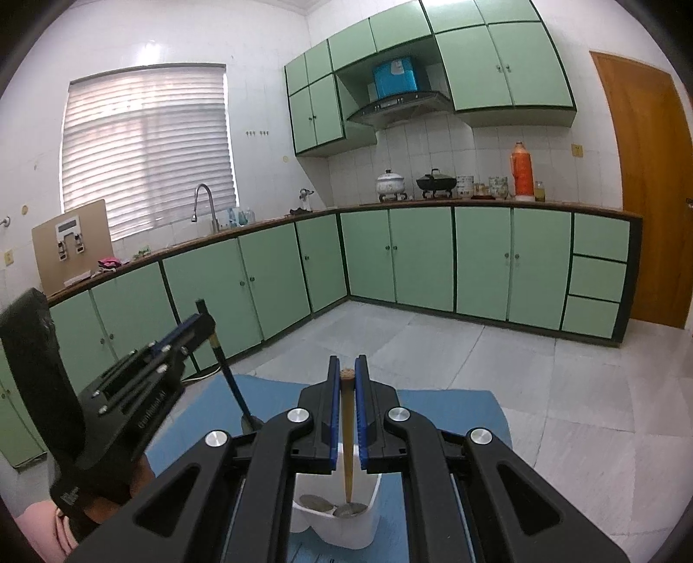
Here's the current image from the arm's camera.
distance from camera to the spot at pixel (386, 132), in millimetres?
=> 2058
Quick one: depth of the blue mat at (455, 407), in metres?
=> 0.389
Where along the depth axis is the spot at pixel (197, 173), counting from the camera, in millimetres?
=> 1642
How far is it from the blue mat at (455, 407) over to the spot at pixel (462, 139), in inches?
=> 79.6
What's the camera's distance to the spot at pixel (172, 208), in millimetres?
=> 1556
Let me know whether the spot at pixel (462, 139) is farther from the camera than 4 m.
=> No.
